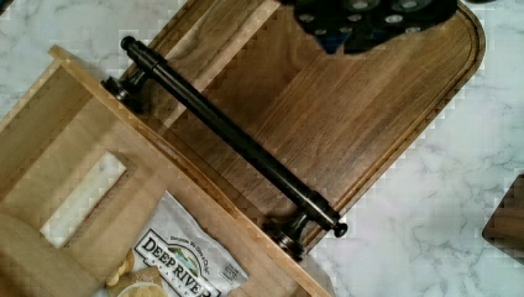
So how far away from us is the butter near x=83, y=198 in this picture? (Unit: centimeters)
42 cm, roughly.
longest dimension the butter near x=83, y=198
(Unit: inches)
5 in.
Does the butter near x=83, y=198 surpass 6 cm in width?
no
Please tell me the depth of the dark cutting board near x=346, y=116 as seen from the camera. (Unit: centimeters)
Estimated at 44 cm.
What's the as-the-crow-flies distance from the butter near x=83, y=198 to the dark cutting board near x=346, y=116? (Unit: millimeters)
approx 307 mm
